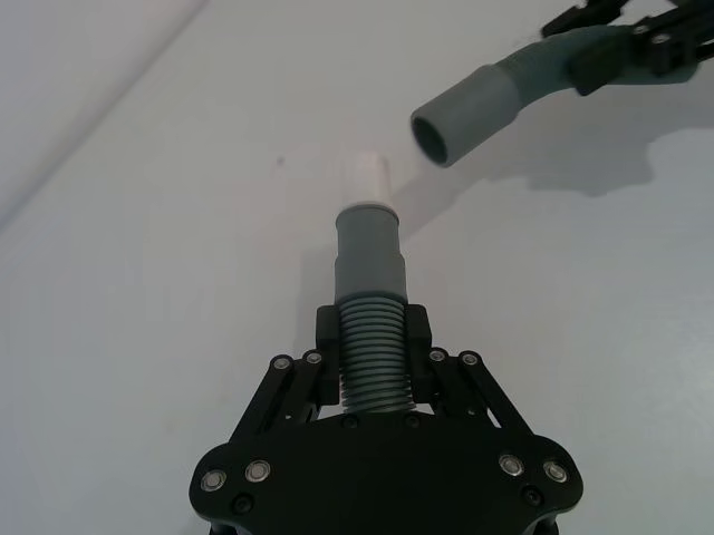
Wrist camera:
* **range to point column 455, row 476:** 86 mm
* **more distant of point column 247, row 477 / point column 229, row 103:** Point column 229, row 103
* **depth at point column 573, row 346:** 167 mm
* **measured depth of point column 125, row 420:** 152 mm
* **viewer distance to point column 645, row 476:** 142 mm
